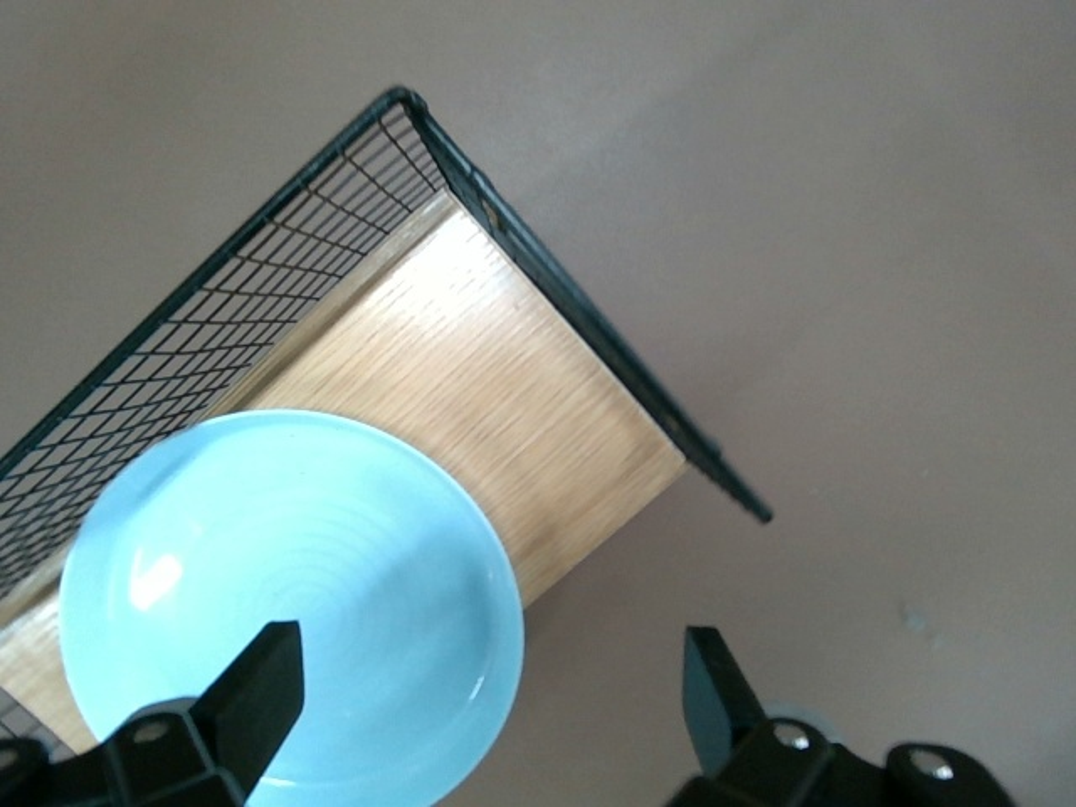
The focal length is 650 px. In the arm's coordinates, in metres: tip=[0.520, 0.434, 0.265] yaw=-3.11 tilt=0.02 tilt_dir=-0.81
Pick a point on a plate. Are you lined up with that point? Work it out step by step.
Plate: at (253, 520)
Going straight down, the gripper lands at: (516, 519)
Error right in the image ≈ -0.108 m
Error up in the image ≈ 0.003 m
Image right, in the arm's axes = (cos(yaw), sin(yaw)) = (cos(-3.11), sin(-3.11)) = (-1.000, -0.032)
Image up, in the arm's axes = (-sin(yaw), cos(yaw)) = (0.032, -1.000)
Move = error right × image right + error up × image up = -0.108 × (-1.000, -0.032) + 0.003 × (0.032, -1.000) = (0.108, 0.000) m
Goal = tip + move = (0.520, 0.434) + (0.108, 0.000) = (0.628, 0.434) m
Distance to move = √(0.108² + 0.000²) = 0.108 m
Lined up (within 0.02 m)? 0.108 ≥ 0.02, so no
